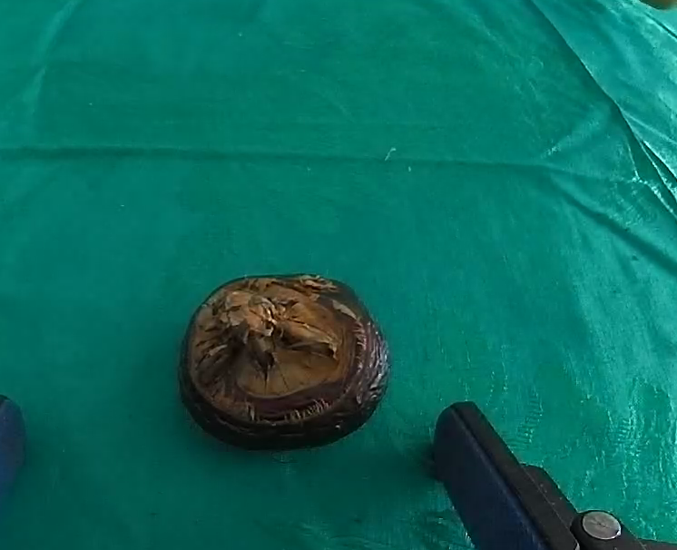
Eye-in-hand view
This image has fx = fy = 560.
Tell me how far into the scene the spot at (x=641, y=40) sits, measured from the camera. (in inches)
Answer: 10.8 in
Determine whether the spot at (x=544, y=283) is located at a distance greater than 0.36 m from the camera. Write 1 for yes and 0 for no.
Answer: 0
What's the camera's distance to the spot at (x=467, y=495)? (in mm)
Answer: 102 mm
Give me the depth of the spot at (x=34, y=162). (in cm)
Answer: 14.8 cm
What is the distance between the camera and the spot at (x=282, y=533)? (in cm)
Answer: 10.4 cm
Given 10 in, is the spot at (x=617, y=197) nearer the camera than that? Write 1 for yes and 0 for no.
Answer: 1
